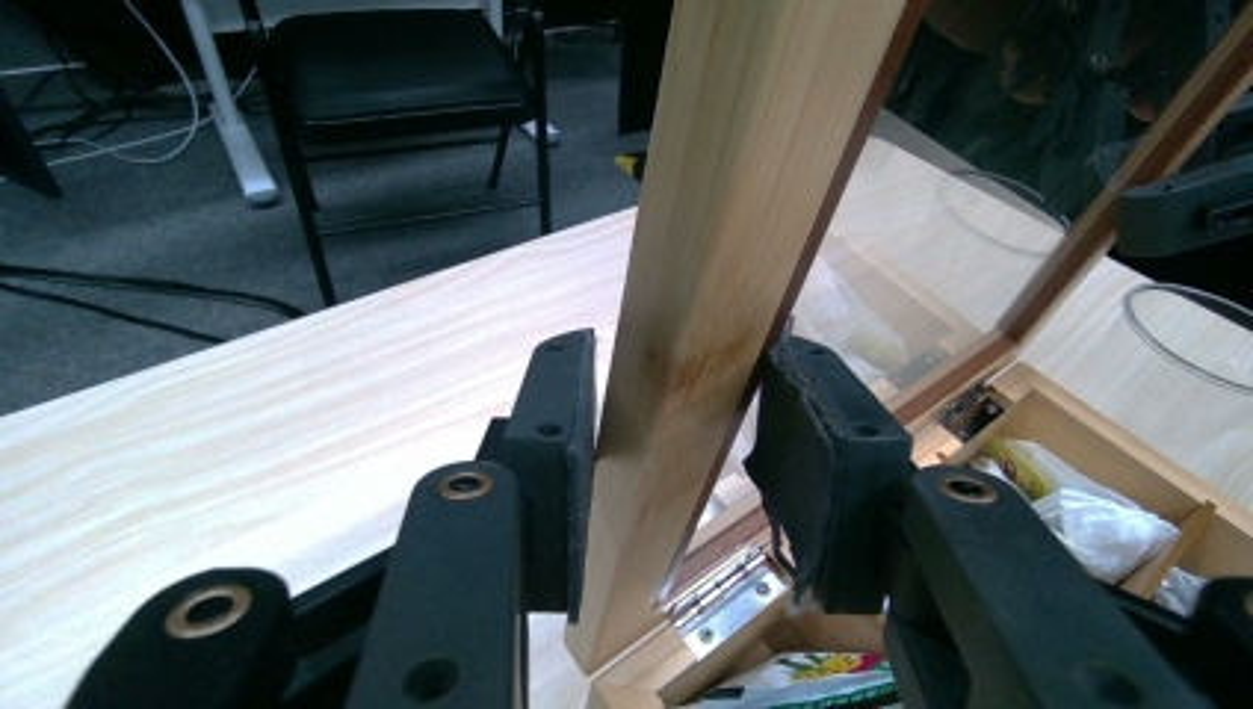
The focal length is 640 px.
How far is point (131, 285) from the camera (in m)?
1.236
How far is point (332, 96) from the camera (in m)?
0.980
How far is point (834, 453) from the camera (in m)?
0.078
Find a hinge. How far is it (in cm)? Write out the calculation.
Pixel: (743, 586)
Opposite edges: (710, 576), (746, 623)
Apparent span = √((746 − 710)² + (623 − 576)²) = 59 px
Actual span ≈ 1.6 cm
Depth = focal length × actual span ÷ apparent span = 640 × 1.6 ÷ 59 = 17.4 cm
